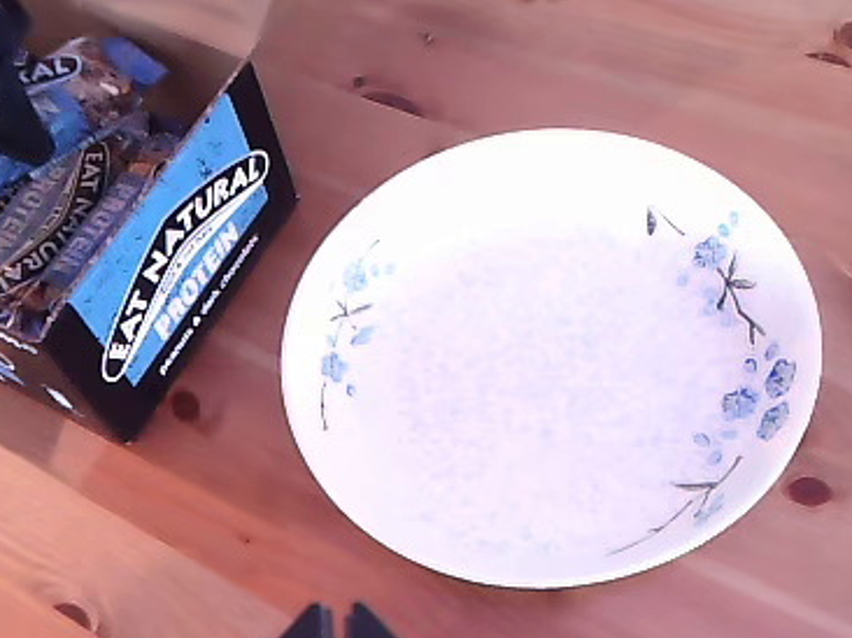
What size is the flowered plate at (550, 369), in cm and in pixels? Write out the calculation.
True size ~ 19.1 cm
Opposite edges: (282, 358), (820, 358)
Size in the image = 820 - 282 = 538 px
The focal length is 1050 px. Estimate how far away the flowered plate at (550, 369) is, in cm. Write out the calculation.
Depth = focal length * true size / size in the image = 1050 * 19.1 / 538 = 37.3 cm
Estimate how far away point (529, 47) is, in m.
0.502
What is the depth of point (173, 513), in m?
0.429
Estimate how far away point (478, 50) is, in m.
0.507
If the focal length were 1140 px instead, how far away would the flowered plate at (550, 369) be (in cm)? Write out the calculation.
Depth = focal length * true size / size in the image = 1140 * 19.1 / 538 = 40.5 cm
